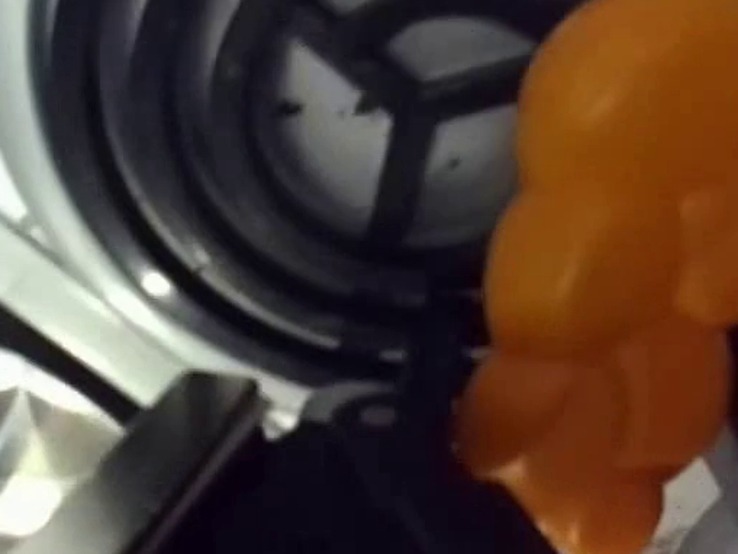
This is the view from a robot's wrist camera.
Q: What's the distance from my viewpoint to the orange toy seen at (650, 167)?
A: 0.125 metres
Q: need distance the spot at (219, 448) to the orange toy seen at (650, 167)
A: 0.060 metres
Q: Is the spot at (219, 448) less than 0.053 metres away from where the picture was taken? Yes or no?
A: no
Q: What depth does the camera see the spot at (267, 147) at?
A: 0.181 metres
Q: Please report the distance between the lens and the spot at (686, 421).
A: 0.141 metres
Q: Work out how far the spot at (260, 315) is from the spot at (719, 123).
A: 0.095 metres
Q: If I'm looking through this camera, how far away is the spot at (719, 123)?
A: 0.125 metres
